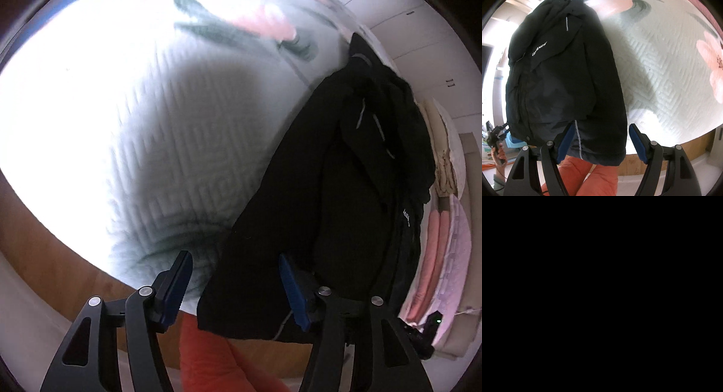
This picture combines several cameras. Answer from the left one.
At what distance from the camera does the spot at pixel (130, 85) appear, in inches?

4.2 inches

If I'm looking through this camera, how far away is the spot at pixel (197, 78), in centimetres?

12.5 centimetres

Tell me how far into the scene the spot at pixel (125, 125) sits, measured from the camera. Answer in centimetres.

10.9 centimetres

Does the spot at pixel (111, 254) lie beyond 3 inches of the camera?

Yep

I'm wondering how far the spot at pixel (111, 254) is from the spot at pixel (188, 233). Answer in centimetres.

6.3 centimetres

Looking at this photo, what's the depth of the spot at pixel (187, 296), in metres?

0.129 metres

